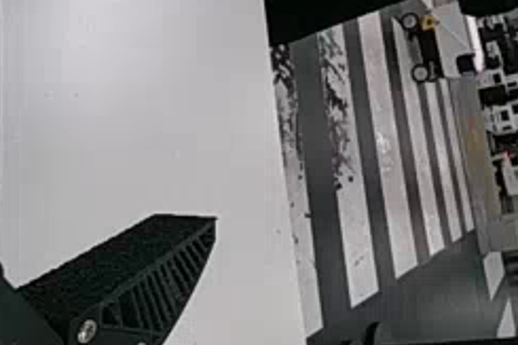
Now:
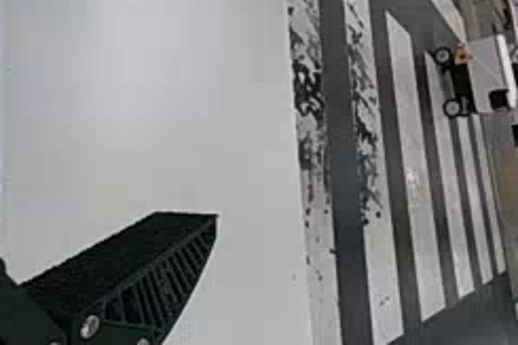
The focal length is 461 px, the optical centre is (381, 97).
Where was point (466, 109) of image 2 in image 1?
[433, 74]
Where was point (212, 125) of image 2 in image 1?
[194, 90]
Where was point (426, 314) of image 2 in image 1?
[399, 272]
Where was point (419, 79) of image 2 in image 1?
[387, 45]
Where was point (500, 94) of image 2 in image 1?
[466, 58]
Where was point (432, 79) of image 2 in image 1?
[400, 45]
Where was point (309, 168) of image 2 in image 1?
[282, 135]
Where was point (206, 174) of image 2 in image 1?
[191, 137]
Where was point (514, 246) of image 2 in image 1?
[481, 205]
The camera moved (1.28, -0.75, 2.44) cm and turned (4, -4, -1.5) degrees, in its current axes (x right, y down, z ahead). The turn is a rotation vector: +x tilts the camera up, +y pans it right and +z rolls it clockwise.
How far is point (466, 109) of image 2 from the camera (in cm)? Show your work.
Match in image 1: (433, 74)
Lens distortion: small
Without the rotation = (433, 74) rotated by (-4, 4, 1.5) degrees = (466, 108)
Disparity in y = 108 − 109 = -1 px, too small to triangulate
Estimated depth ≈ 468.2 cm
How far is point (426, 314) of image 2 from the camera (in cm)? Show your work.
Match in image 1: (399, 272)
Lens distortion: small
Without the rotation = (399, 272) rotated by (-4, 4, 1.5) degrees = (427, 312)
Disparity in y = 312 − 314 = -2 px, too small to triangulate
Estimated depth ≈ 305.0 cm
